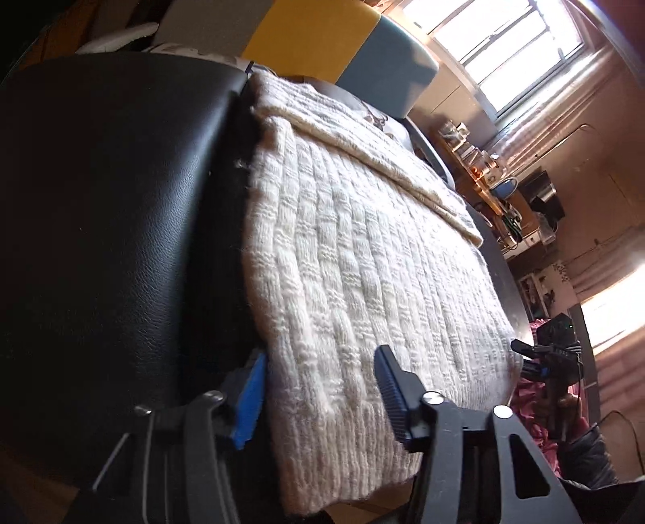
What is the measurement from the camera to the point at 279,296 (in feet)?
0.454

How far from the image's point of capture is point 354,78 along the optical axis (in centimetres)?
74.6

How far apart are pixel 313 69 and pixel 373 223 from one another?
2.916 feet

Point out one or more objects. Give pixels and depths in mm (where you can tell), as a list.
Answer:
- black leather seat (113, 225): 112 mm
- cream knit sweater (363, 258): 200 mm
- window (503, 53)

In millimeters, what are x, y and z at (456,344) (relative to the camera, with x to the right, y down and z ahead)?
(140, 64, 226)

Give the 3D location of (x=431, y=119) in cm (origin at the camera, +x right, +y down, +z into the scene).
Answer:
(68.4, -102.5, 119.9)

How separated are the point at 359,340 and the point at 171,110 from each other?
0.976 feet

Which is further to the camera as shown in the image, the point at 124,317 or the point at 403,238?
the point at 403,238

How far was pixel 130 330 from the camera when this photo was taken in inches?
4.06

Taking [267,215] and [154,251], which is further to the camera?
[267,215]

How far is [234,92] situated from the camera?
0.265 metres

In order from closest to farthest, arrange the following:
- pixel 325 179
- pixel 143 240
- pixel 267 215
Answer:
pixel 143 240
pixel 267 215
pixel 325 179

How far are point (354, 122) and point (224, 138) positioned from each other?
0.210 m

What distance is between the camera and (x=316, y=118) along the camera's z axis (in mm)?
255

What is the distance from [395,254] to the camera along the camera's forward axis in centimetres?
23.1

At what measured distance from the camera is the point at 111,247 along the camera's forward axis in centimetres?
10.9

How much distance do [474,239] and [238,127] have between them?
0.439m

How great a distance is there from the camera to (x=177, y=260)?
0.447ft
